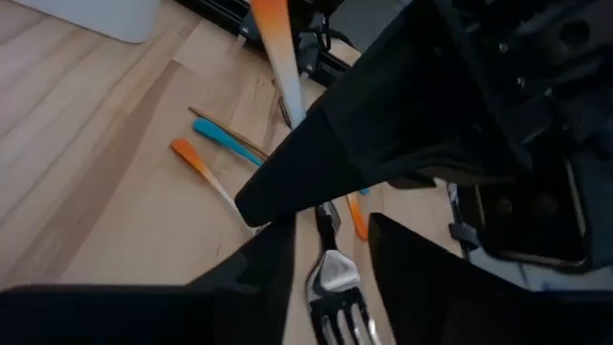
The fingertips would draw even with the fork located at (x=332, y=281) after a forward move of 0.17 m.
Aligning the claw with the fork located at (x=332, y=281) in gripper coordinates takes 0.01 m to the right and 0.16 m down.
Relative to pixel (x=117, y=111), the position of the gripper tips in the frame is lower.
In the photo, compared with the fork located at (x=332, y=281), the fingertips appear higher.
